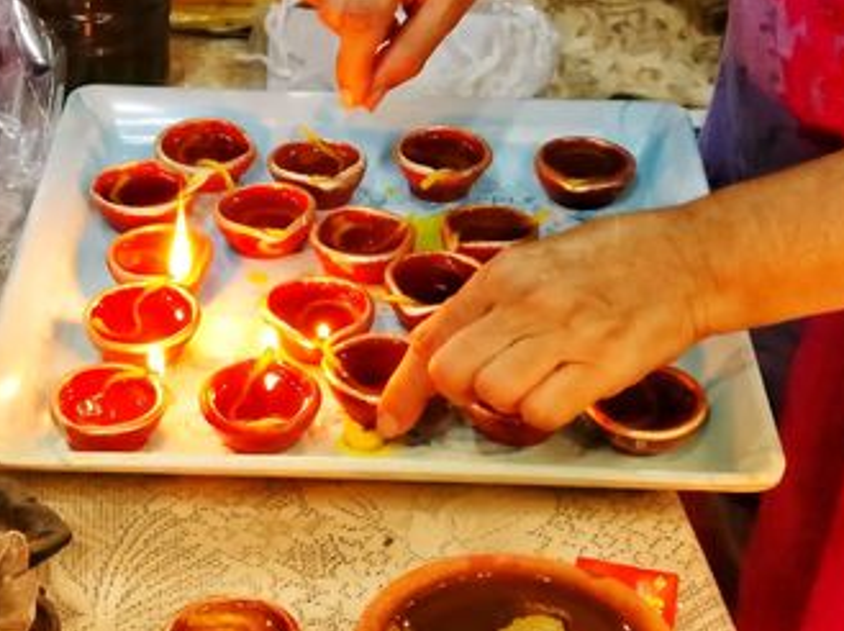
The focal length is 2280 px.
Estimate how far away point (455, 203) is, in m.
1.309
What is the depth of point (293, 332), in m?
1.172
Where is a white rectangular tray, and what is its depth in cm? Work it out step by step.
Location: (247, 280)
Endpoints: (8, 288), (747, 342)
Apparent size = √((747 - 8)² + (342 - 288)²) = 741 px
Actual size ≈ 38.9 cm
Distance from the camera = focal length · actual size / apparent size = 2280 · 38.9 / 741 = 119.7 cm
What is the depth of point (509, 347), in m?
1.028
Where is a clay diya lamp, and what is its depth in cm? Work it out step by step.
Location: (260, 403)
Endpoints: (201, 406), (319, 401)
Apparent size = √((319 - 201)² + (406 - 401)²) = 118 px
Actual size ≈ 5.8 cm
Distance from the camera = focal length · actual size / apparent size = 2280 · 5.8 / 118 = 112.1 cm
